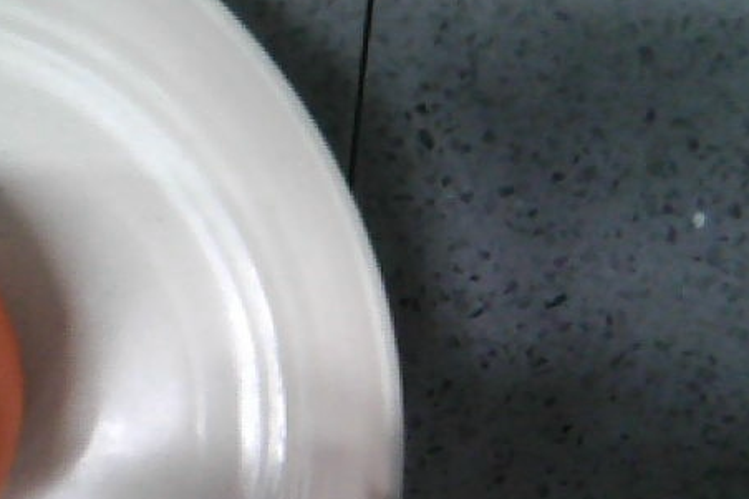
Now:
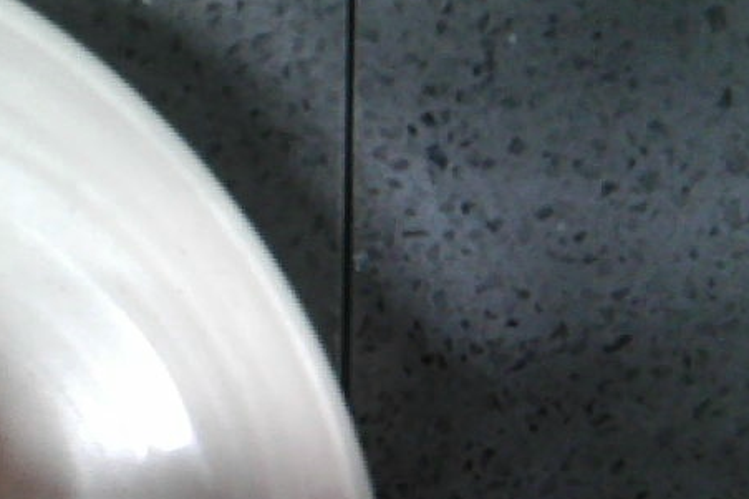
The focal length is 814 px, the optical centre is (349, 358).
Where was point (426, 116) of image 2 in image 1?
[420, 106]
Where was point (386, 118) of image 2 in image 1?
[389, 104]
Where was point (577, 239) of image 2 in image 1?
[530, 214]
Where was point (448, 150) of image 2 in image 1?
[435, 133]
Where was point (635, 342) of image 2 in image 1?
[570, 300]
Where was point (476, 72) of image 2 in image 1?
[462, 76]
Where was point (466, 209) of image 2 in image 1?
[445, 183]
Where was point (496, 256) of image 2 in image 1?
[466, 222]
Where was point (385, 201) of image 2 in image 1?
[382, 169]
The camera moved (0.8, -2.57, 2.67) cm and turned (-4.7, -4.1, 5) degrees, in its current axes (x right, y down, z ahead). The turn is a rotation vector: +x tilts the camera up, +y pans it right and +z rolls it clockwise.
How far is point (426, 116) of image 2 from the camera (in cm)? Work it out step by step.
Same point in image 1: (420, 106)
Lens distortion: small
With the camera's turn undone = (420, 106) rotated by (4.7, 4.1, -5) degrees = (456, 20)
Shift in y = 20 - 116 = -96 px
Pixels from centre = 20 - 358 = -338 px
Depth = (focal length · move down - pixels from centre · move ahead) / shift = (814 · (-2.57) - (-338) · 2.67) / (-96) = (-2091.98 - (-902.46)) / (-96) = -1189.52 / (-96) = 12.4 cm
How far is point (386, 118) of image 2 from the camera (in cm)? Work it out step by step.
Same point in image 1: (389, 104)
Lens distortion: small
With the camera's turn undone = (389, 104) rotated by (4.7, 4.1, -5) degrees = (424, 22)
Shift in y = 22 - 118 = -96 px
Pixels from centre = 22 - 358 = -336 px
Depth = (focal length · move down - pixels from centre · move ahead) / shift = (814 · (-2.57) - (-336) · 2.67) / (-96) = (-2091.98 - (-897.12)) / (-96) = -1194.86 / (-96) = 12.4 cm
